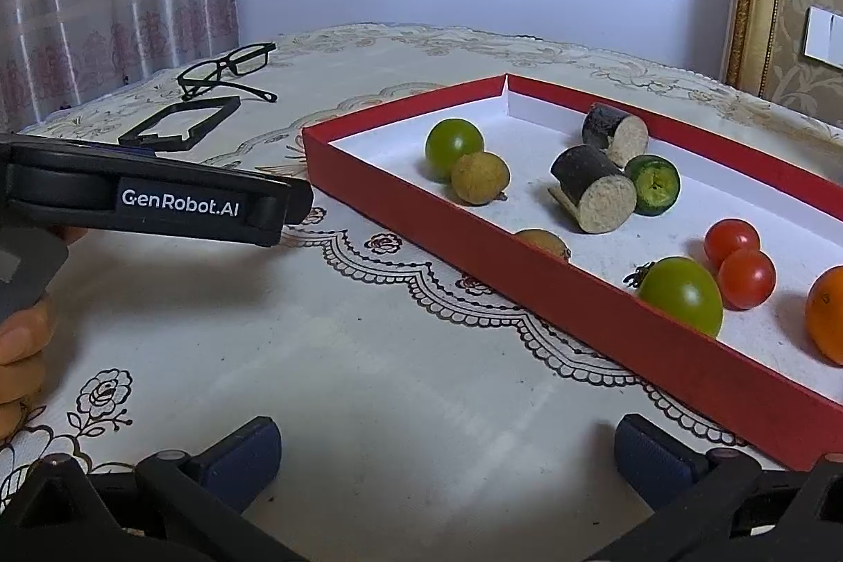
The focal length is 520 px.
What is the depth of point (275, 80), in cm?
51.3
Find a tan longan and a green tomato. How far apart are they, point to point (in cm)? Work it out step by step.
Tan longan: at (479, 177), depth: about 25.8 cm
Green tomato: at (453, 147), depth: about 27.7 cm
Difference across the image: about 2.5 cm
Depth difference = 27.7 - 25.8 = 1.9 cm
Total distance = sqrt(difference across the image^2 + depth difference^2) = sqrt(2.5^2 + 1.9^2) = 3.1 cm
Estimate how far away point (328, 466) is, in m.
0.149
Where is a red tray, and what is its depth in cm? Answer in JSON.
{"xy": [663, 343], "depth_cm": 15.7}
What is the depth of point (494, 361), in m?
0.185
